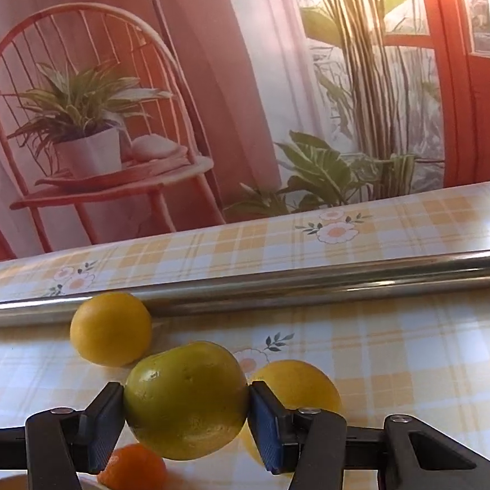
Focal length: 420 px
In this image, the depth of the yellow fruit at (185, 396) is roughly 127mm.
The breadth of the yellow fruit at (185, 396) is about 41mm.
